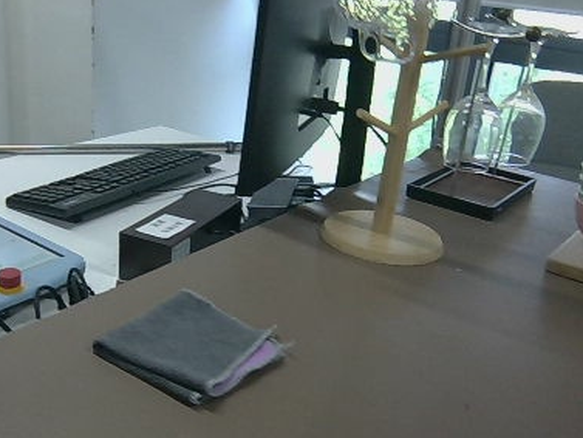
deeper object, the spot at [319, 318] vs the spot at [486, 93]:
The spot at [486, 93].
